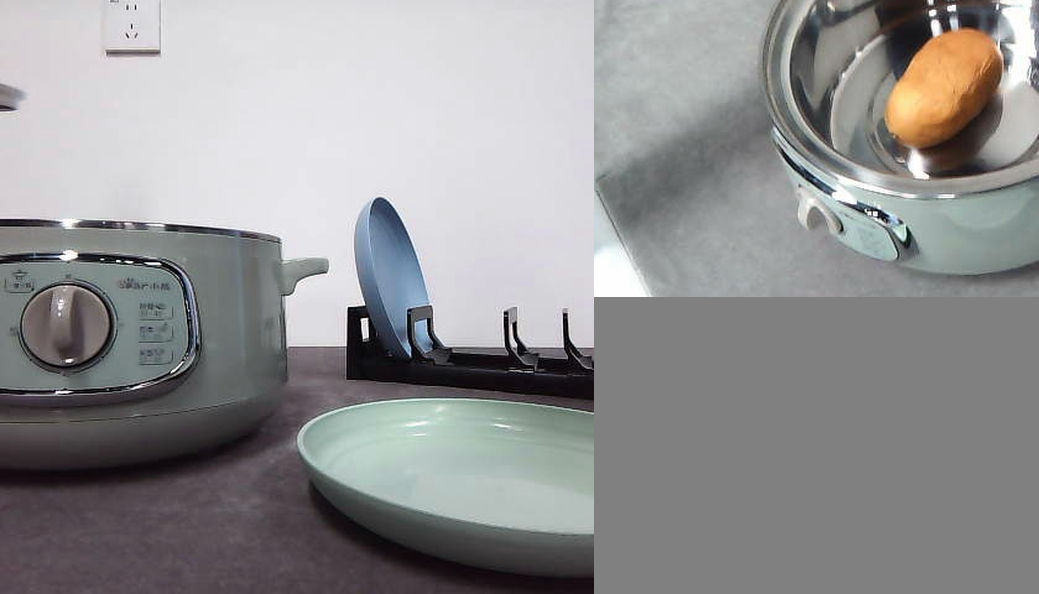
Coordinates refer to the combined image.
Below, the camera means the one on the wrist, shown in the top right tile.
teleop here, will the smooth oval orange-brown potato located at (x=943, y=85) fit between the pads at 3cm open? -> No
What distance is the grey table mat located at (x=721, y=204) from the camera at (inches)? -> 19.0
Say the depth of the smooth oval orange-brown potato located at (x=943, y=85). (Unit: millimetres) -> 353
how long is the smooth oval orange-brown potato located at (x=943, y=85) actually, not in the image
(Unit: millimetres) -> 89
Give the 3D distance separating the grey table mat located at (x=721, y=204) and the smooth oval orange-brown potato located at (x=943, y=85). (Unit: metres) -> 0.224
